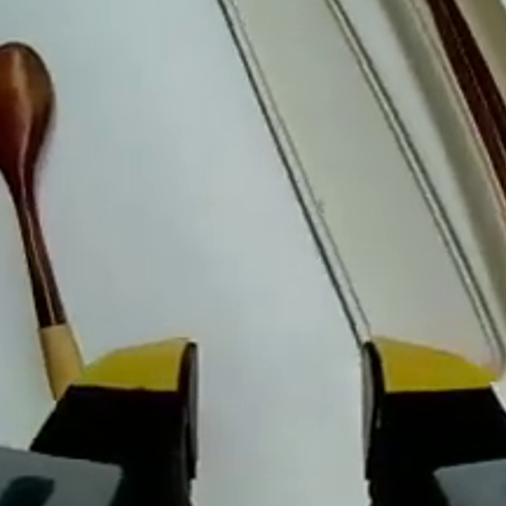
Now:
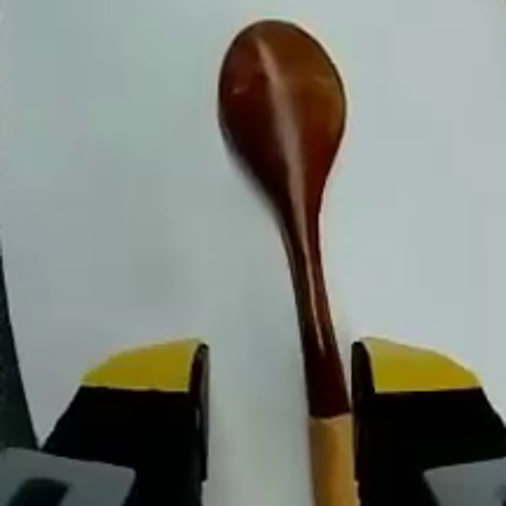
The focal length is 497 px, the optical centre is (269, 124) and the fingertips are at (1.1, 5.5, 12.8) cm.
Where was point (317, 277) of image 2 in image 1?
[35, 228]
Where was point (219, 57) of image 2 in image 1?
out of view
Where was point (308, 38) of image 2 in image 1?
[30, 54]
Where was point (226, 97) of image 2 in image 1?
out of view
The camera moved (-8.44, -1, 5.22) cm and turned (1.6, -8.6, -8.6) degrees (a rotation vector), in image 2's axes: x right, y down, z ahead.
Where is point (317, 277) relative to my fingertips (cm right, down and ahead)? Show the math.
Match in image 1: (35, 228)
Lens distortion: too large to triangulate
Depth ≈ 13.8 cm
Right of the camera ≈ 1.4 cm
Down from the camera ≈ 4.4 cm
Offset = (right, down, depth) - fingertips = (1.4, 4.4, 13.8) - (1.1, 5.5, 12.8) = (0.3, -1.1, 1.0) cm
Would closing now pinch that exact spot? maybe
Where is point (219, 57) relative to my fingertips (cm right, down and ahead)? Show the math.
Match in image 1: out of view, so can't triangulate
Depth ≈ 17.5 cm
Right of the camera = (x - centre x) * depth / focal length = (219 - 269) * 17.5 / 497 = -1.8 cm
Down from the camera = (y - centre y) * depth / focal length = (57 - 124) * 17.5 / 497 = -2.4 cm
Offset = (right, down, depth) - fingertips = (-1.8, -2.4, 17.5) - (1.1, 5.5, 12.8) = (-2.9, -7.9, 4.7) cm
Would closing now pinch that exact spot? no
